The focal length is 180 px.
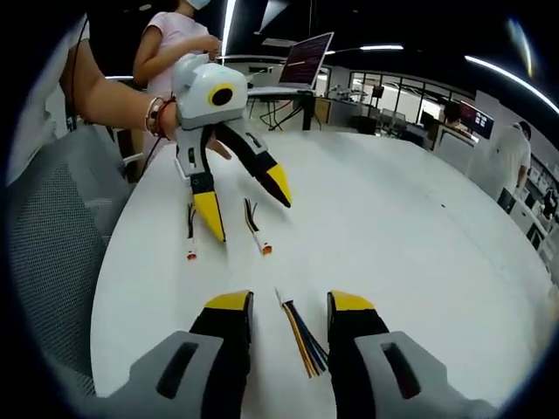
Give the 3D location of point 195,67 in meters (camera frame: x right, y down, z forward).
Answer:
(-0.094, -0.150, 0.128)

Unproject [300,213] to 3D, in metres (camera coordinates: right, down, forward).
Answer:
(0.019, 0.001, 0.239)

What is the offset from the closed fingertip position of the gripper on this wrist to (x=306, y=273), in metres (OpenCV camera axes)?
(0.007, 0.002, 0.040)

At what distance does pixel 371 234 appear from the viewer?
21.6 cm

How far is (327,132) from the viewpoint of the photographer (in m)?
0.639

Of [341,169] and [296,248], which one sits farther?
[341,169]

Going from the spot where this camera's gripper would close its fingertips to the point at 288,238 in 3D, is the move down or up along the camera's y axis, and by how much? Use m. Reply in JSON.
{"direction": "up", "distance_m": 0.027}

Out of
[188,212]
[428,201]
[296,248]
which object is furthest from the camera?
[428,201]

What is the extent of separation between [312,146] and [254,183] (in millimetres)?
258

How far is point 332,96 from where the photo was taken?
453.2 centimetres

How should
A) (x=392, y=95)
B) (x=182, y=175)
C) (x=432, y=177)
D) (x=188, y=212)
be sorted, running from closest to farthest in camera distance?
(x=182, y=175), (x=188, y=212), (x=432, y=177), (x=392, y=95)

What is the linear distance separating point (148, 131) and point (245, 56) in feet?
21.364

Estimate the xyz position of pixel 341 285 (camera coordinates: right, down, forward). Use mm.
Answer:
(52, 68, 158)

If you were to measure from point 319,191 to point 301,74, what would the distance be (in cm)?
53.7

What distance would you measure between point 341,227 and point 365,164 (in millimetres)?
260

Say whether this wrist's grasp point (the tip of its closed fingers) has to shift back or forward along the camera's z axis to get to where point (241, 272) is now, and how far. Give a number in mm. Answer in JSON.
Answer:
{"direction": "forward", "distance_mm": 35}

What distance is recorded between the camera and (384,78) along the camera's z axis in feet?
13.608

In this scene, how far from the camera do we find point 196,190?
160 millimetres

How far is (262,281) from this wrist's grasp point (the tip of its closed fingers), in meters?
0.045

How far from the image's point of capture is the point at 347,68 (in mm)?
4488

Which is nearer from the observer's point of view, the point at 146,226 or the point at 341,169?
the point at 146,226

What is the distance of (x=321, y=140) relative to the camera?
0.527 meters

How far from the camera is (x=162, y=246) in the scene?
0.173 metres

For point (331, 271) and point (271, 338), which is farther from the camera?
point (331, 271)

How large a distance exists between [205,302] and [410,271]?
213 mm

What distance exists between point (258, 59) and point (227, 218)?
6.577 metres

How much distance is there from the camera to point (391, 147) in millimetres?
623
